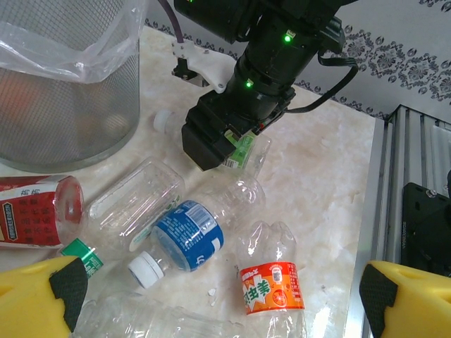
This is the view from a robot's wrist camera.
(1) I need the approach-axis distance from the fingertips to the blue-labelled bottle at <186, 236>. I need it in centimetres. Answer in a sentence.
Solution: To be level with the blue-labelled bottle at <186, 236>, the gripper must still advance 14 centimetres.
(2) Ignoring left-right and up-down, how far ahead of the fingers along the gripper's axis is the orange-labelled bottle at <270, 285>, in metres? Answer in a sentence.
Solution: Measured along the approach axis, the fingertips are short of the orange-labelled bottle at <270, 285> by 0.11 metres.
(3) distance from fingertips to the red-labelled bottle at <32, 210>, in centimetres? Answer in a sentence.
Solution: The gap between the jaw tips and the red-labelled bottle at <32, 210> is about 23 centimetres.
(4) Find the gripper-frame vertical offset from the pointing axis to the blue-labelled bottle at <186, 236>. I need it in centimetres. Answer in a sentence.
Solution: The up/down move of the end effector in its own frame that lines it up with the blue-labelled bottle at <186, 236> is 10 centimetres down.
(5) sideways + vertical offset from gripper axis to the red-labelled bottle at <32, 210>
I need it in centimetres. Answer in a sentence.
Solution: The in-plane displacement from the gripper axis to the red-labelled bottle at <32, 210> amounts to 17 centimetres to the left and 7 centimetres down.
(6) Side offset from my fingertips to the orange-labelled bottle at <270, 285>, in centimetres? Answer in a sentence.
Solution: The lateral offset of the orange-labelled bottle at <270, 285> from the gripper fingertips is 4 centimetres to the right.
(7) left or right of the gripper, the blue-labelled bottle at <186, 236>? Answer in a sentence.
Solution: The side of the gripper that the blue-labelled bottle at <186, 236> is on is the left.
